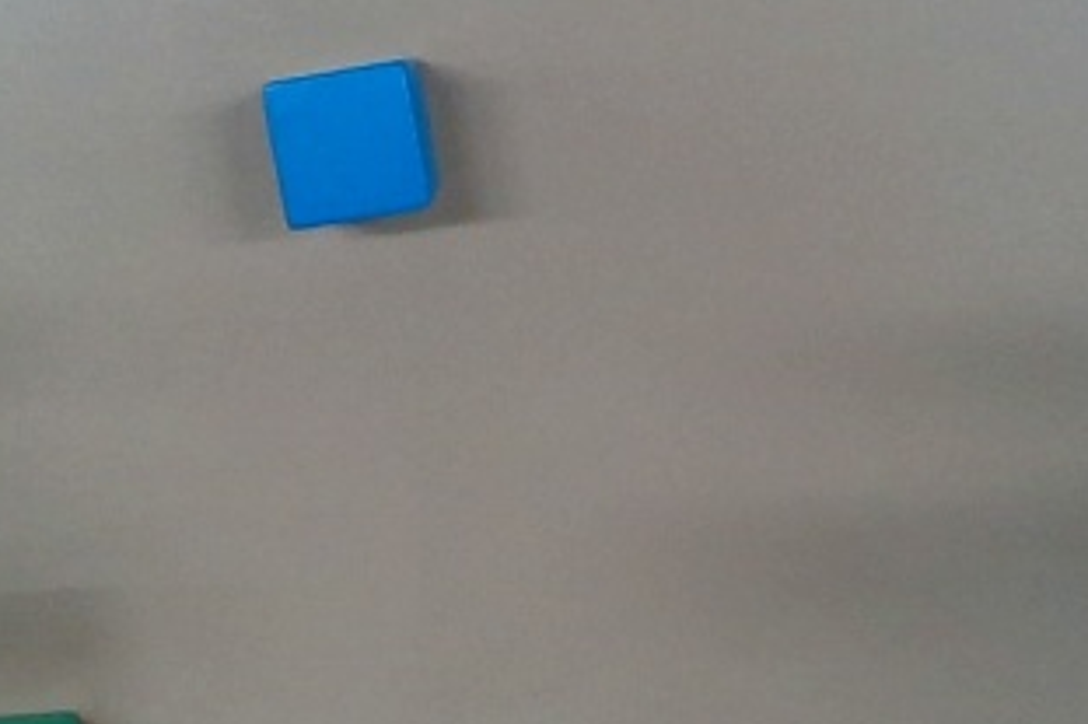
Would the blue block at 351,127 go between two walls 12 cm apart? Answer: yes
